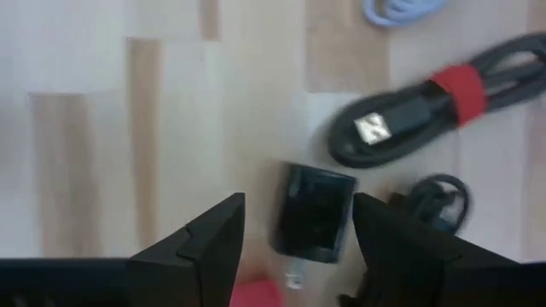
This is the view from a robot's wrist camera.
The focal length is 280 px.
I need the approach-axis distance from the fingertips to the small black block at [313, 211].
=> 2.1 centimeters
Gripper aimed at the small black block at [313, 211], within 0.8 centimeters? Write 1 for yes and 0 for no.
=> 0
